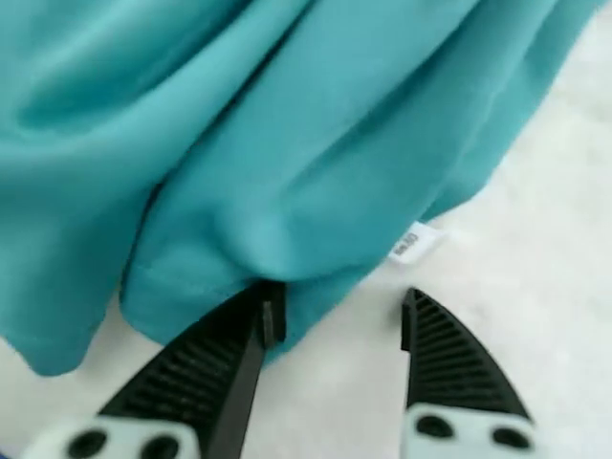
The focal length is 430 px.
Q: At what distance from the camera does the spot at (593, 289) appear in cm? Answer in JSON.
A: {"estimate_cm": 11.1}
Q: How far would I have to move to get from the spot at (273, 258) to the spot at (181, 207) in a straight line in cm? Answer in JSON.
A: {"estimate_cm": 2.9}
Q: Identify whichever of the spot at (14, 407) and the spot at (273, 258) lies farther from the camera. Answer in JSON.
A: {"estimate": "spot at (14, 407)"}
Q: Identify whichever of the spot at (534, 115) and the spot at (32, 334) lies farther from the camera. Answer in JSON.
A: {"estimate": "spot at (32, 334)"}
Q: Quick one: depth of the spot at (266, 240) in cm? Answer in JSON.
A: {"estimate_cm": 11.8}
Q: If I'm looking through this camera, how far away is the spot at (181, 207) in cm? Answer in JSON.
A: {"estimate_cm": 11.7}
